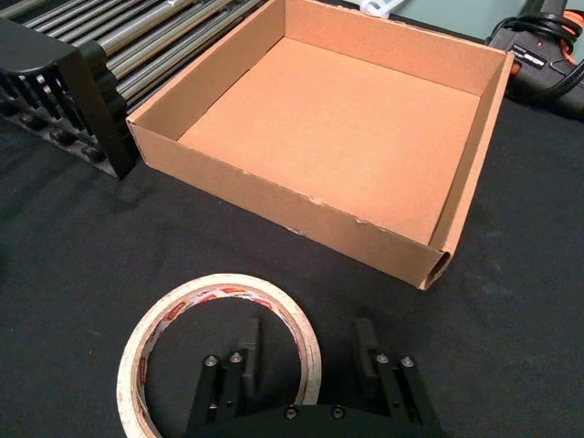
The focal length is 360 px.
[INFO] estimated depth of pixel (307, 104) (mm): 287
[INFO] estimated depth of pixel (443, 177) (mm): 244
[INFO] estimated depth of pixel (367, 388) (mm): 148
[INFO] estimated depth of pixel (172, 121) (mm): 248
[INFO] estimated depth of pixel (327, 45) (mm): 331
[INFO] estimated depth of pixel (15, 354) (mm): 175
